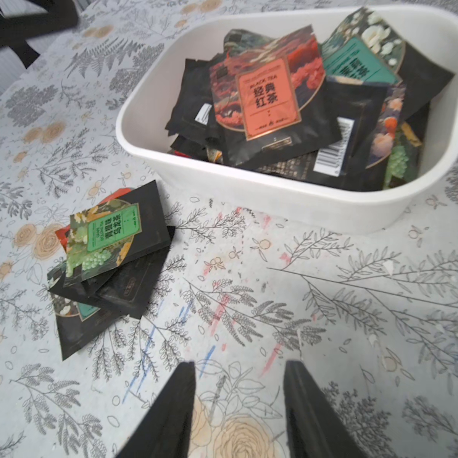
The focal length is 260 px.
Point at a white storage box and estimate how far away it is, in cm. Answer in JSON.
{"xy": [307, 205], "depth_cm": 16.1}
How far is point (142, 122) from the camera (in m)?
0.238
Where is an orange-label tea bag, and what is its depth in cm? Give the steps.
Pixel: (269, 104)
Endpoints: (241, 105), (293, 91)
Size in pixels = sqrt((293 - 241)^2 + (105 - 91)^2) = 54 px
Physical size ≈ 3.6 cm
Distance from the camera = focal length * physical size / size in pixels = 260 * 3.6 / 54 = 17.3 cm
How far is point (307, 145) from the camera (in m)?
0.167
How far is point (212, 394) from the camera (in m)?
0.169
